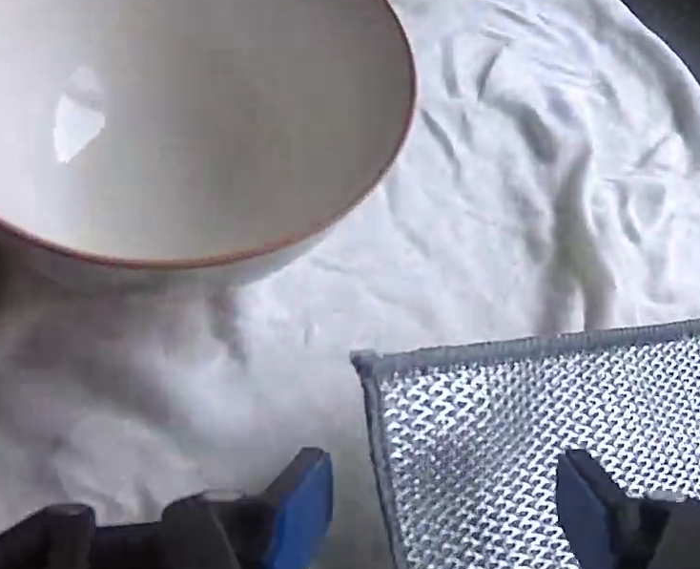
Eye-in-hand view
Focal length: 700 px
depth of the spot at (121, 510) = 155 mm
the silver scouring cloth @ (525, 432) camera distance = 186 mm
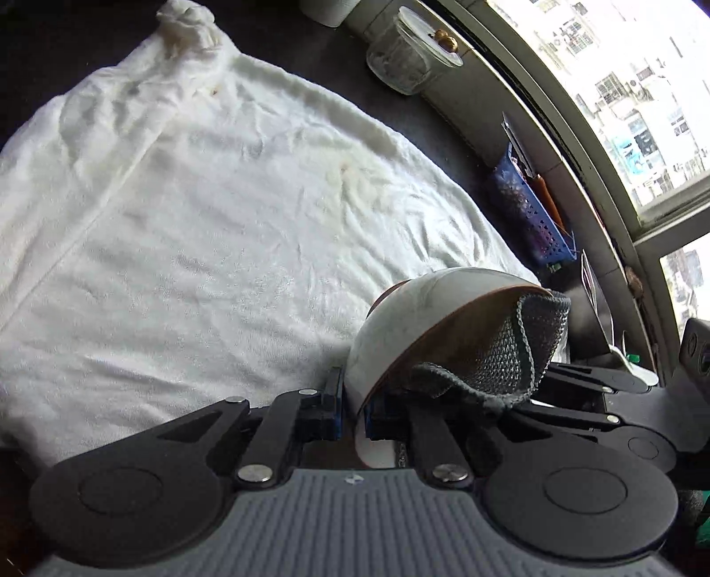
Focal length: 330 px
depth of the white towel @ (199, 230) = 151 mm
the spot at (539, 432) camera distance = 72 mm
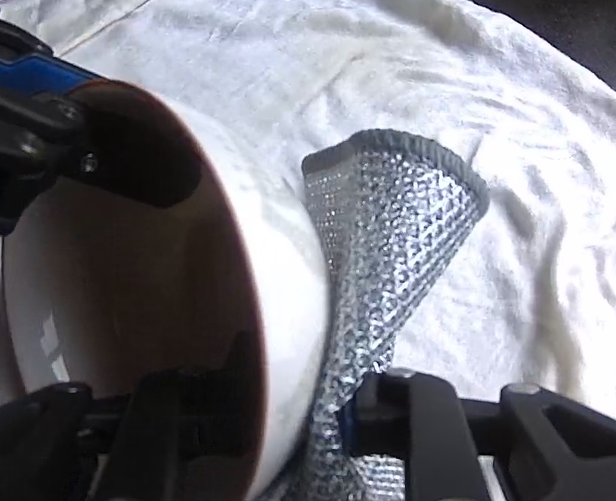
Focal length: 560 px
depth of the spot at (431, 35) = 283 mm
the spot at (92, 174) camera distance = 133 mm
